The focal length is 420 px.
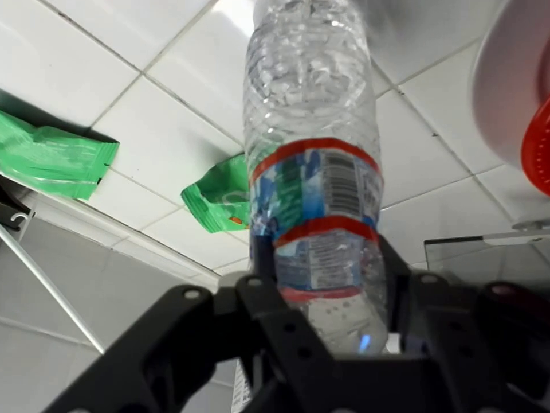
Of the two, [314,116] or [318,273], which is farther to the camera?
[314,116]

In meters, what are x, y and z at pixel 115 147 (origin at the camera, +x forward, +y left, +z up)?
(0.328, 0.128, 0.047)

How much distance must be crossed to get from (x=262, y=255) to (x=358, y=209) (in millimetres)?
37

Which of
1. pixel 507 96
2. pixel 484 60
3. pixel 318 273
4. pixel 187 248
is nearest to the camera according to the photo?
pixel 318 273

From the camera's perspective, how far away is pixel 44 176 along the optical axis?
1.082 feet

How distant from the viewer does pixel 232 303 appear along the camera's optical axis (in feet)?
0.404

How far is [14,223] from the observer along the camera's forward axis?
1.229 feet

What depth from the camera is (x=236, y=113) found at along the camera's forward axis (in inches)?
11.45

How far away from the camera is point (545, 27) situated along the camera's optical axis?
0.207 m

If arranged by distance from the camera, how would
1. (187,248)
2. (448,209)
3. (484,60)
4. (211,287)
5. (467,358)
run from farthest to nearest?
1. (211,287)
2. (187,248)
3. (448,209)
4. (484,60)
5. (467,358)

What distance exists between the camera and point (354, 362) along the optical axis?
9.5cm

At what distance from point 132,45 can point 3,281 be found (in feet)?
0.941

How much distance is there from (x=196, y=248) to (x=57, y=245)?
0.495 ft

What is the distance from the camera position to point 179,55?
0.254m

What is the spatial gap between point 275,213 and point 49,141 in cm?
22.9

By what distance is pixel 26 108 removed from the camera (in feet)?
0.993

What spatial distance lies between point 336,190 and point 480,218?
0.271m

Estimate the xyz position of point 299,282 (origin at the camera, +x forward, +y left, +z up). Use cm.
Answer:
(14.0, -0.8, -2.5)

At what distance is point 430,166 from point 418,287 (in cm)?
21.4

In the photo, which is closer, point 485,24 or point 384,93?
point 485,24

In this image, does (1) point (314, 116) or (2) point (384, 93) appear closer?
(1) point (314, 116)

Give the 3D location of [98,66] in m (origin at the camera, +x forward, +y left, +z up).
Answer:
(0.266, 0.115, 0.091)

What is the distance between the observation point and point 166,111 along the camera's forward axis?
0.295 meters
